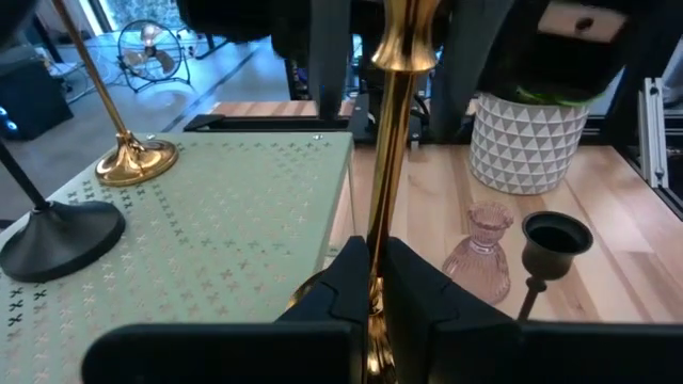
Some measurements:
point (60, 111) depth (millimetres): 2978
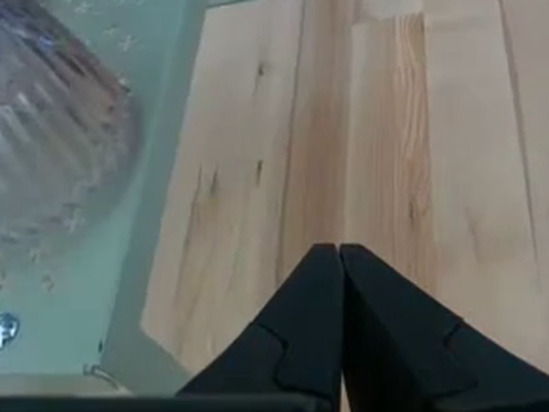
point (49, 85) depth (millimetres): 148
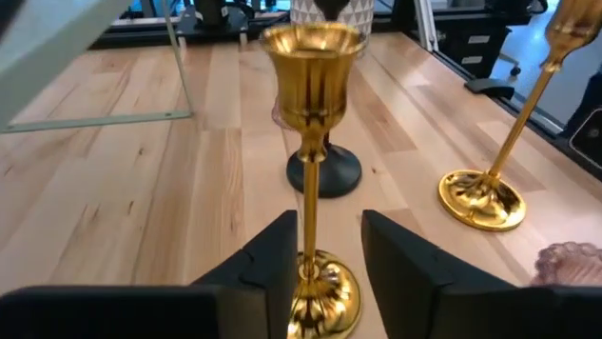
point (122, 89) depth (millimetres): 430
